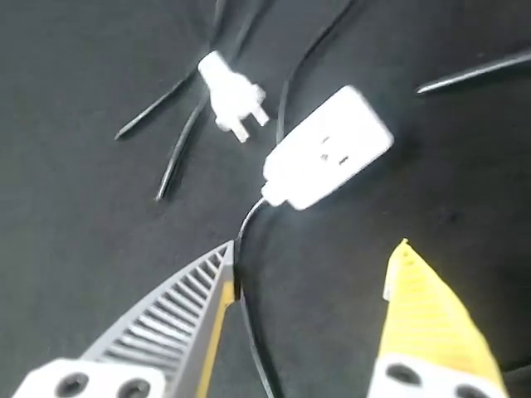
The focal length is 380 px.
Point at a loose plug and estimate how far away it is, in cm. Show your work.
Position in the image: (231, 99)
Edges: (215, 113), (246, 76)
Apparent span = √((246 − 215)² + (113 − 76)²) = 48 px
True span ≈ 2.5 cm
Depth = focal length × true span ÷ apparent span = 380 × 2.5 ÷ 48 = 19.8 cm
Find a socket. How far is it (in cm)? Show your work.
Position in the image: (332, 152)
Edges: (263, 197), (374, 111)
Apparent span = √((374 − 263)² + (197 − 111)²) = 140 px
True span ≈ 6.3 cm
Depth = focal length × true span ÷ apparent span = 380 × 6.3 ÷ 140 = 17.1 cm
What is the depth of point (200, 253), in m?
0.203
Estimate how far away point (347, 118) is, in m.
0.157
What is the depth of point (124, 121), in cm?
22.9
